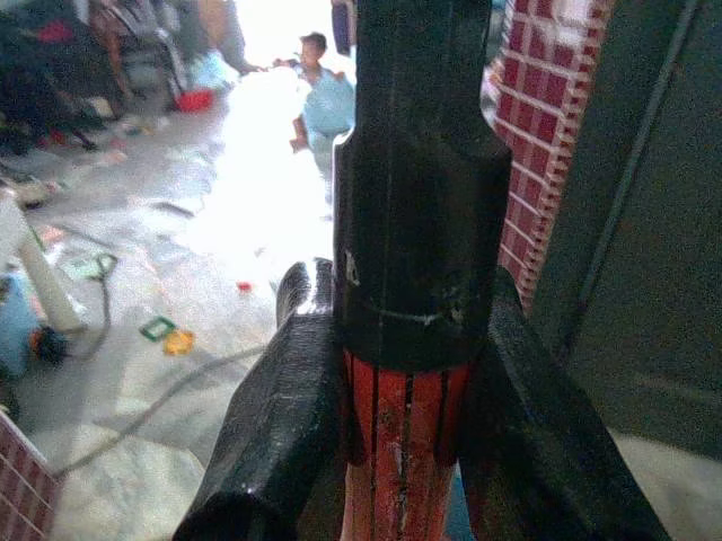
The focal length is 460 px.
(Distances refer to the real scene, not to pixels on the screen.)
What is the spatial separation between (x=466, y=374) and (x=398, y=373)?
1.1 centimetres

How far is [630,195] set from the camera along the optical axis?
675 millimetres

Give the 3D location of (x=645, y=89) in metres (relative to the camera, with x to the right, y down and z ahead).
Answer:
(0.363, -0.231, 0.589)

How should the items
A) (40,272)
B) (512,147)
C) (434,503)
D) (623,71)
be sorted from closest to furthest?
(434,503) → (623,71) → (512,147) → (40,272)

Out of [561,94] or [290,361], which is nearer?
[290,361]

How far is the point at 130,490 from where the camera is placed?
2.921 feet

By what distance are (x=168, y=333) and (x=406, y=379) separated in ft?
4.267

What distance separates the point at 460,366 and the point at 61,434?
1195 millimetres

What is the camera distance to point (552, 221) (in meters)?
0.690

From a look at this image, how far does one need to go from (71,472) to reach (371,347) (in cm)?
111.8

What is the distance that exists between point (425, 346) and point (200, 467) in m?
1.010

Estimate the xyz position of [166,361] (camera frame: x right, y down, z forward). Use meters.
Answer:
(-0.500, 0.236, 1.157)

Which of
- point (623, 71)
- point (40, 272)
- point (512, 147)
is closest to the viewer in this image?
point (623, 71)

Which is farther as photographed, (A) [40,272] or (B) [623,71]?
(A) [40,272]

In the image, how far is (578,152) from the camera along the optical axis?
2.044ft

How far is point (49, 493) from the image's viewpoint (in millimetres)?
859

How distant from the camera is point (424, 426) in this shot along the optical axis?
0.069 metres

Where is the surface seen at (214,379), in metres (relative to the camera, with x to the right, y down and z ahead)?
(-0.361, 0.269, 1.107)

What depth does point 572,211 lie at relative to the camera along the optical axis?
0.687m

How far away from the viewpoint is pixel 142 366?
114.4 centimetres

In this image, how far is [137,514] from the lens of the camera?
2.803ft

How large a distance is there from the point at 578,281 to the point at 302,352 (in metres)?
0.807
